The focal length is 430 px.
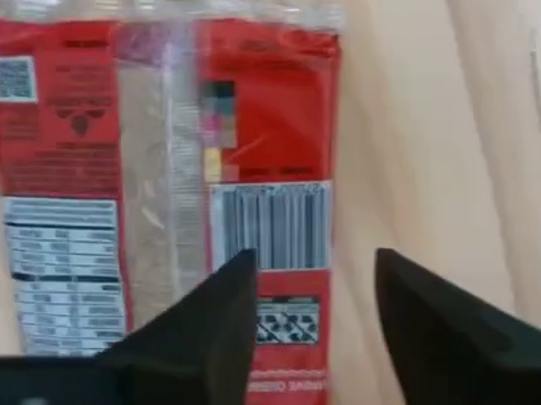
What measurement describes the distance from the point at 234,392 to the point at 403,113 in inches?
4.22

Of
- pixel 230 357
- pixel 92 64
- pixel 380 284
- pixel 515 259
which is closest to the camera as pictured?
pixel 230 357

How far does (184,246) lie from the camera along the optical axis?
138 millimetres

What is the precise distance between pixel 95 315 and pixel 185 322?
0.091m

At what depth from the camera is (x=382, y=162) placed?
0.148m

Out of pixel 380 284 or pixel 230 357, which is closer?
pixel 230 357

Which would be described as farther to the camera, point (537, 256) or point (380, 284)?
point (537, 256)

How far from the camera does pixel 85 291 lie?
0.144m

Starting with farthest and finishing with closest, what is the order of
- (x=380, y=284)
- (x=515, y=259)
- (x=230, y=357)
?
1. (x=515, y=259)
2. (x=380, y=284)
3. (x=230, y=357)

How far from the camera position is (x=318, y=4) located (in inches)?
5.40

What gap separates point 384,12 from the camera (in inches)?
5.45

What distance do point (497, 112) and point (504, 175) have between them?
0.023 metres

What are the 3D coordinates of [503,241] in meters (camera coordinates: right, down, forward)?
(0.086, 0.014, 0.156)

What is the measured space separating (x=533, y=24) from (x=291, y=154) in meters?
0.094

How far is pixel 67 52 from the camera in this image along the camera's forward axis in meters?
0.131

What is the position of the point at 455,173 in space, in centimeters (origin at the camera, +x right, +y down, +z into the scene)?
(6.5, -1.0, 15.0)

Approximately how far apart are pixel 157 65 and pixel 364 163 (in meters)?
0.074

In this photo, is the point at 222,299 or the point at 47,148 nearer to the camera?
the point at 222,299

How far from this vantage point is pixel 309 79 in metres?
0.130

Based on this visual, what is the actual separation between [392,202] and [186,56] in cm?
8.4

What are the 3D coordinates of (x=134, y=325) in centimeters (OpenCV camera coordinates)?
(-4.5, 4.1, 14.4)

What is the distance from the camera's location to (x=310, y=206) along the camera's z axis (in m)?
0.136

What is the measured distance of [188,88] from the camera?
129mm
